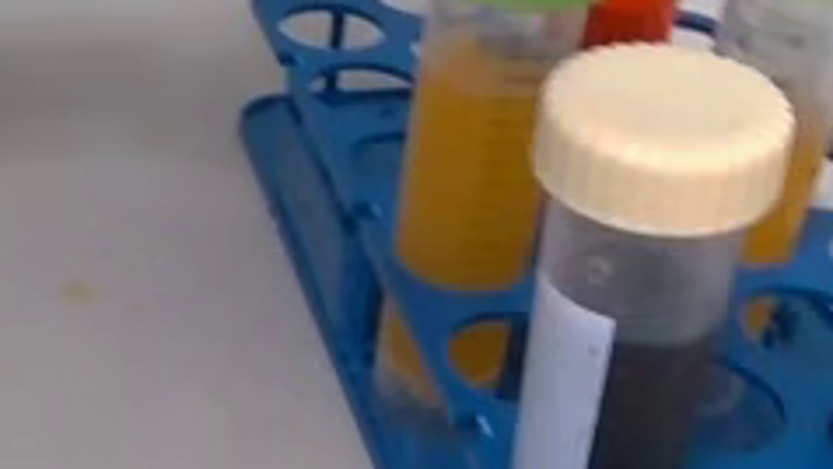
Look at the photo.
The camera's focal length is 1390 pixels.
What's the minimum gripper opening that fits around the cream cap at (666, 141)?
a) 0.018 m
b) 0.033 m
b

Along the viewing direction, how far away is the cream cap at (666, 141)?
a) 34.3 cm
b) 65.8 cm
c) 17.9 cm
c

